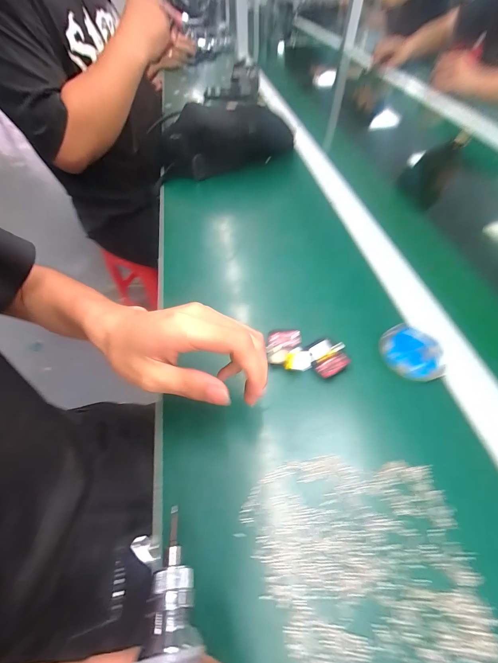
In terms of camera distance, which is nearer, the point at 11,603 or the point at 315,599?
the point at 315,599

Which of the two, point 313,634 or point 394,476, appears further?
point 394,476

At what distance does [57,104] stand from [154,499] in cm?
59.4

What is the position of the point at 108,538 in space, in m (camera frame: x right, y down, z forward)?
(-0.158, 0.232, 0.296)

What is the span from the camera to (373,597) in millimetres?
186

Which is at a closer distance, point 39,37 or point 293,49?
point 39,37

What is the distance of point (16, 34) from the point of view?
384 mm

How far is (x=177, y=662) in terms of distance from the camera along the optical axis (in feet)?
0.412

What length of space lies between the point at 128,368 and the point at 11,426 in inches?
9.57

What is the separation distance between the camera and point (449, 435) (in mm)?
260

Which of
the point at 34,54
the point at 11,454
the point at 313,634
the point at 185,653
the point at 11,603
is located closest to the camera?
the point at 185,653

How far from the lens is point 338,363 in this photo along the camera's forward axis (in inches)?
10.91

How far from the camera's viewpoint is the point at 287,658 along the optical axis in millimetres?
171

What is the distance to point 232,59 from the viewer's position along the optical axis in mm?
921

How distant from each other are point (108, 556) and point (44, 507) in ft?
0.299

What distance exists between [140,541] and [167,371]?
0.250 m

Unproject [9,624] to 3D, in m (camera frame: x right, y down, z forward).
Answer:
(-0.213, 0.260, 0.235)

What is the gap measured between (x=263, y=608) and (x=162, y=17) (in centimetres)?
82.5

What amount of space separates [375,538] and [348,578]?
3.4 cm

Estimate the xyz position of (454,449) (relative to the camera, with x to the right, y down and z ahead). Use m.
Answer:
(0.201, 0.115, 0.258)

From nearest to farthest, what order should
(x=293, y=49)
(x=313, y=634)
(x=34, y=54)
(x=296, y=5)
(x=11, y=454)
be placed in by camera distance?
(x=313, y=634) → (x=11, y=454) → (x=34, y=54) → (x=296, y=5) → (x=293, y=49)

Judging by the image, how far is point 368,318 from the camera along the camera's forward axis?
31.0 cm

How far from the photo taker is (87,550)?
0.285 metres
